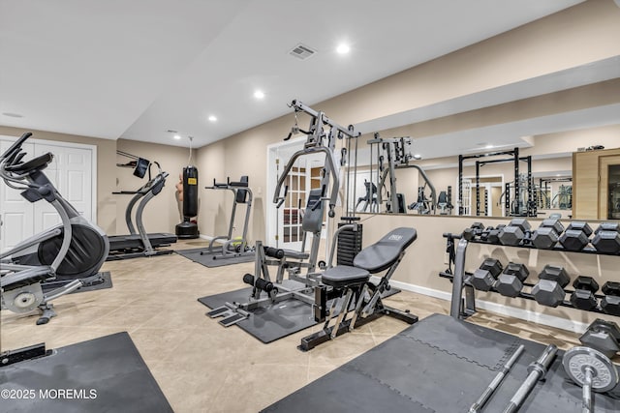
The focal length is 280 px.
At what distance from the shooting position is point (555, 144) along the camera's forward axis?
2.62 m

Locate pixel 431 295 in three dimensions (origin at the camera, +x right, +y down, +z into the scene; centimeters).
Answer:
(139, 102, 322)

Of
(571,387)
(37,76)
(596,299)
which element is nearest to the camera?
(571,387)

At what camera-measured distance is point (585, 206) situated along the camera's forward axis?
244 centimetres

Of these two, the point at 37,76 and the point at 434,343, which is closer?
the point at 434,343

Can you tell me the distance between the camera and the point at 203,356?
6.37 ft

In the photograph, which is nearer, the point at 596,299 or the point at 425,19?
the point at 596,299

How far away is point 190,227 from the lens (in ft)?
25.2

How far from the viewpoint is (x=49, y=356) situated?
6.18 feet

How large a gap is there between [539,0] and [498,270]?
2.24 meters

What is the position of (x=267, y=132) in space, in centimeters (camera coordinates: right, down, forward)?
(-86, -150, 575)

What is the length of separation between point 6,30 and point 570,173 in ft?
16.1

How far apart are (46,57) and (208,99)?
2.09 meters

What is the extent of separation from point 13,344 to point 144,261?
2910 mm

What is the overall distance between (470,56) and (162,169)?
7.59m

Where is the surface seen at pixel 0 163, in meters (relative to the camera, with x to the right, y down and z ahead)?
(-2.51, -0.35, 2.29)

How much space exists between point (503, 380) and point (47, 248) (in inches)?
161

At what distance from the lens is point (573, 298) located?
6.65 feet

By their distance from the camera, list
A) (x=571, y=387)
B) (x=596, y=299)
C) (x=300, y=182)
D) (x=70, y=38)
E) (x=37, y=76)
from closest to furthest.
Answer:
(x=571, y=387)
(x=596, y=299)
(x=70, y=38)
(x=37, y=76)
(x=300, y=182)

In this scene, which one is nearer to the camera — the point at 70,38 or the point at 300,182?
the point at 70,38

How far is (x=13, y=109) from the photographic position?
164 inches

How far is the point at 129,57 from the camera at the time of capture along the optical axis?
2.72 meters

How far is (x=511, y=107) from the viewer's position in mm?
2982
